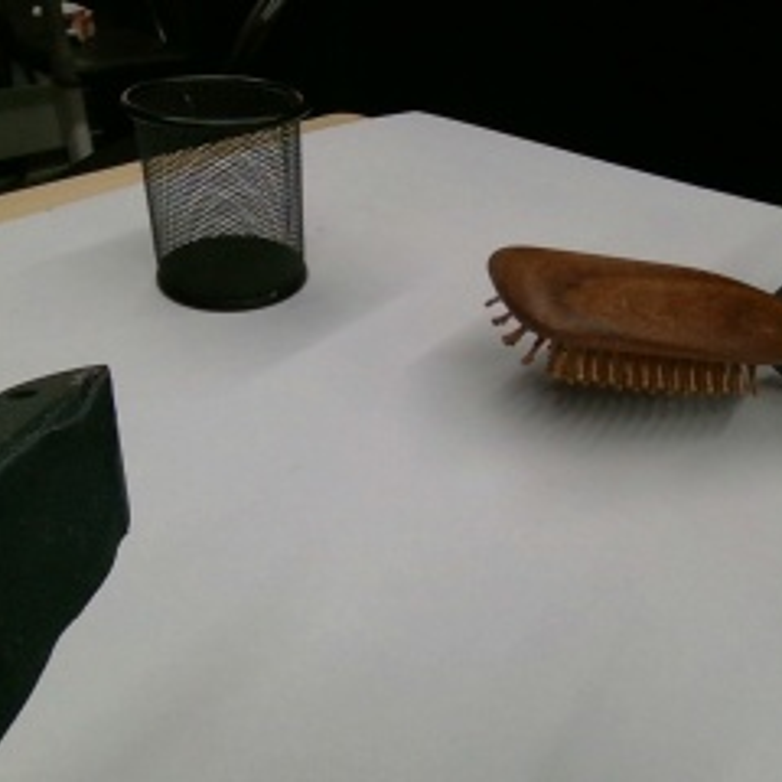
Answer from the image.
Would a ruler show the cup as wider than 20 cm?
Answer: No
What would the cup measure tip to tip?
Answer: ~12.6 cm
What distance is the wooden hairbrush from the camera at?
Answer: ~29.0 cm
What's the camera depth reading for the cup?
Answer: ~31.3 cm
